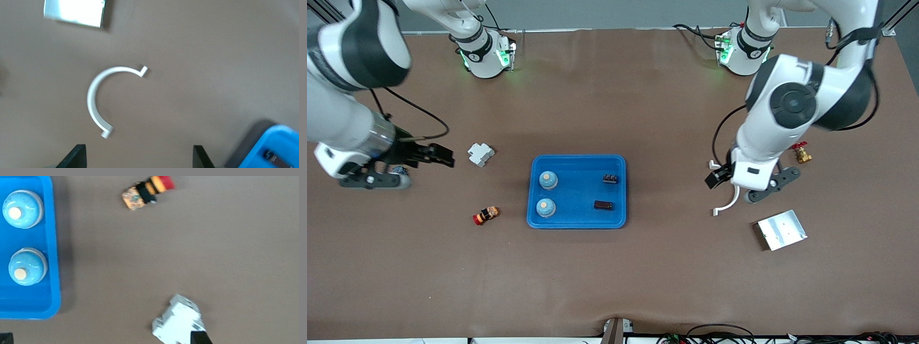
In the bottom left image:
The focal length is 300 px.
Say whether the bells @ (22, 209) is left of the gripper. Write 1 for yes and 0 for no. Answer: 1
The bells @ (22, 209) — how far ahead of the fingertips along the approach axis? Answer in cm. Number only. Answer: 30.7
